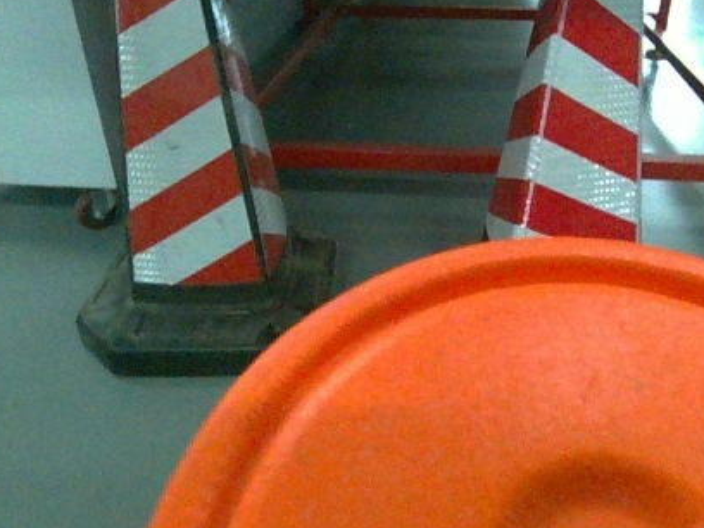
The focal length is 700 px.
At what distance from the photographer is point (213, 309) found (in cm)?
102.7

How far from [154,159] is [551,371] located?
91.5 cm

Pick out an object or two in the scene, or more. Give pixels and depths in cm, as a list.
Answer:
- large orange disc (575,480): 8.0 cm

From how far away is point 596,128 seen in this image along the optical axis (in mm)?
899

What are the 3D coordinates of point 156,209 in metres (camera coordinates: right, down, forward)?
(-0.260, -0.073, 0.976)

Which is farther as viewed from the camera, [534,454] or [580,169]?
[580,169]

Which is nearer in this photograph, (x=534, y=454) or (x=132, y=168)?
(x=534, y=454)

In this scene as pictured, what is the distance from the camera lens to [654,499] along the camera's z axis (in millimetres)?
76

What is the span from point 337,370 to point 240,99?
893 mm

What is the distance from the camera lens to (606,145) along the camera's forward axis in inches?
35.74

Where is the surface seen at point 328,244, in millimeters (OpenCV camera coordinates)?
(-37, -34, 1203)

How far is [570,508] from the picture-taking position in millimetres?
78

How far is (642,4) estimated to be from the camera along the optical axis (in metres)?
0.835

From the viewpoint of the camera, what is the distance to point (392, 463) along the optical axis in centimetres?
8.8

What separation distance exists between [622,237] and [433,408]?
3.101 feet

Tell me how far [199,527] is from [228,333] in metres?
0.919

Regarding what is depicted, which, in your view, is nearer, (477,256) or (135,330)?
(477,256)

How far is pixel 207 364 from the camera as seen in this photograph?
0.989 m
